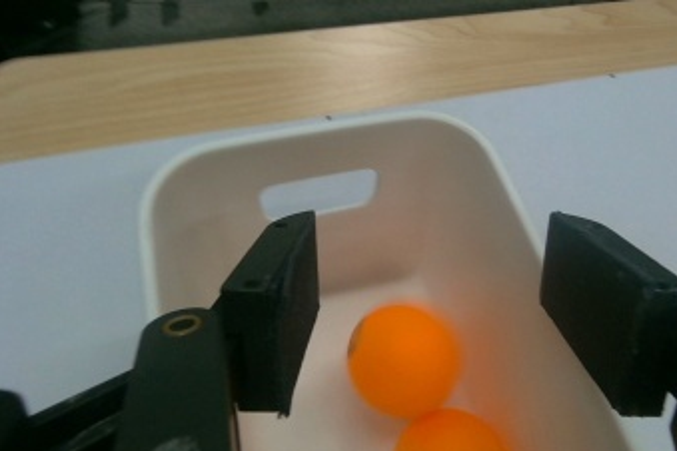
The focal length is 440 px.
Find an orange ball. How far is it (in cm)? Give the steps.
Position in the image: (404, 356)
Opposite edges: (404, 306), (404, 418)
Size in pixels = 418 - 306 = 112 px
Real size ≈ 4.0 cm
Depth = focal length · real size / size in pixels = 440 · 4.0 / 112 = 15.7 cm
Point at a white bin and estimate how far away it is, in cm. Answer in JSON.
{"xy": [430, 238], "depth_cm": 18.3}
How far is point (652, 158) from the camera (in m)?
0.27
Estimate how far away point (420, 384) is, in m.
0.15
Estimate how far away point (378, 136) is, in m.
0.14
